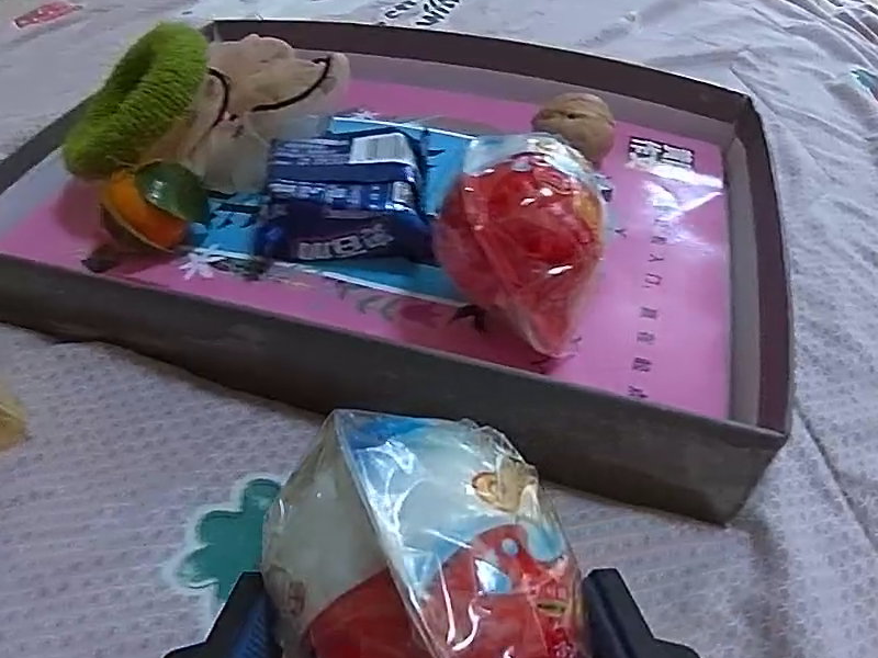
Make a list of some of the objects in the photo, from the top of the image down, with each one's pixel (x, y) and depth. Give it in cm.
green fuzzy hair tie: [161, 75]; 21.1 cm
blue snack packet: [355, 196]; 20.9 cm

